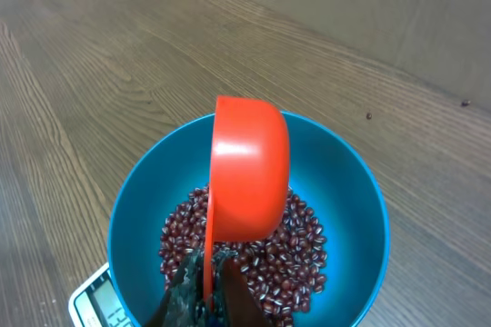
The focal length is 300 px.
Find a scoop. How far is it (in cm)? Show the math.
Location: (249, 153)
Edges: (209, 197), (285, 201)
Apparent span = sqrt((285 - 209)^2 + (201 - 197)^2) = 76 px
Real span ≈ 2.8 cm
Distance = focal length * real span / apparent span = 300 * 2.8 / 76 = 11.1 cm
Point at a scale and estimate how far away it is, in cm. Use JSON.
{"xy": [95, 308], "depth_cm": 24.7}
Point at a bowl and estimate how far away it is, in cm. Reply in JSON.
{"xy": [332, 181], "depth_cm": 21.2}
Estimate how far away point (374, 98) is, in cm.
34.2
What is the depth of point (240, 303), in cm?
6.2
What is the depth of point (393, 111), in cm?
32.7
